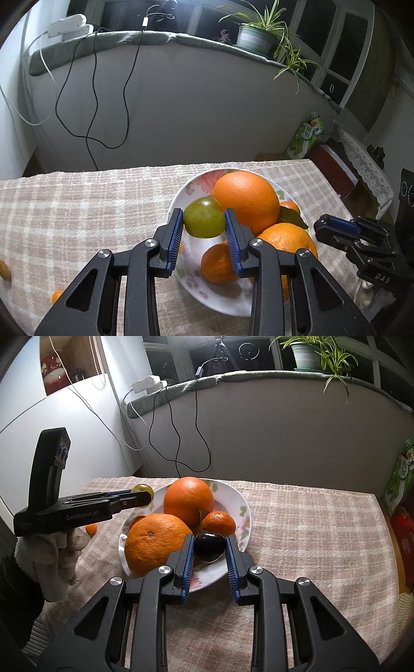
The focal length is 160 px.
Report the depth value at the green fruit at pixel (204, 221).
Estimated at 10.6 cm.
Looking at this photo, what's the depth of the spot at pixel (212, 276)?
Estimated at 10.9 cm.
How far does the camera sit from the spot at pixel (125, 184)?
19.1 cm or so.
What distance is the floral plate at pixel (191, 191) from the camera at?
The camera is 17.3 cm from the floral plate at pixel (191, 191).
